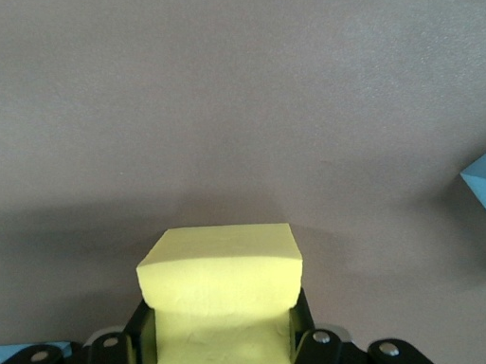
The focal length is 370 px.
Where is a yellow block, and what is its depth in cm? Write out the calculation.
Position in the image: (221, 285)
Opposite edges: (155, 314), (288, 309)
Size in the image = sqrt((288 - 155)^2 + (314 - 309)^2) = 133 px
Actual size: about 4.9 cm
Depth = focal length * actual size / size in the image = 370 * 4.9 / 133 = 13.6 cm
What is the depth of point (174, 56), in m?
0.186
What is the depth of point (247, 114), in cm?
18.6
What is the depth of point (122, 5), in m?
0.185
